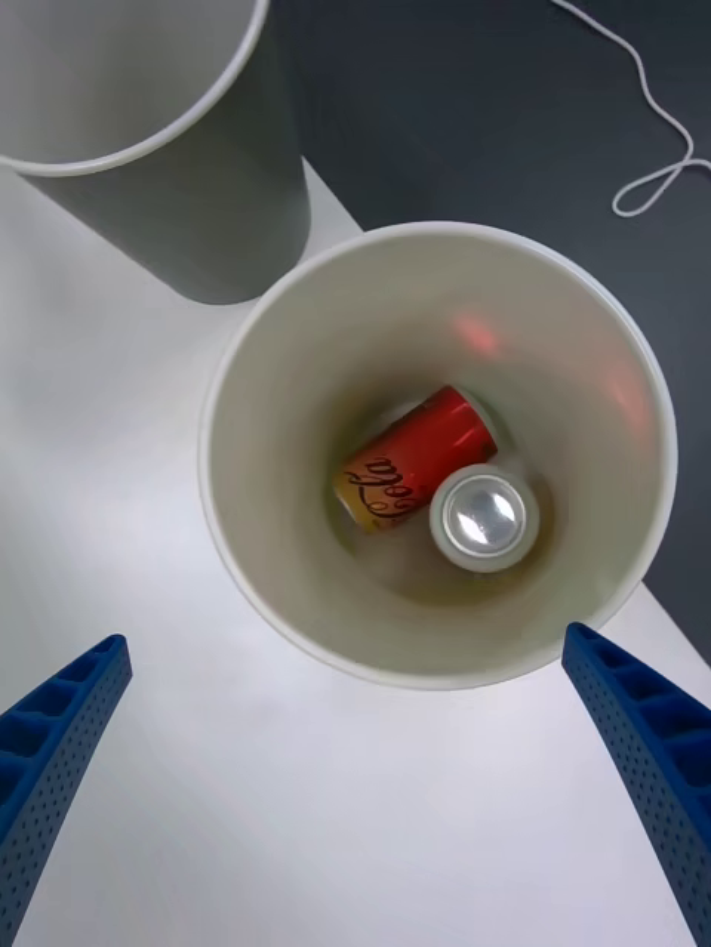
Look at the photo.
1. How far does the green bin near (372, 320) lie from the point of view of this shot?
32.9cm
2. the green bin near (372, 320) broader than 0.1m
yes
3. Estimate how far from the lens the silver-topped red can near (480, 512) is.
35.4cm
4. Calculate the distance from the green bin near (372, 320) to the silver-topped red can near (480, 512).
13.1cm
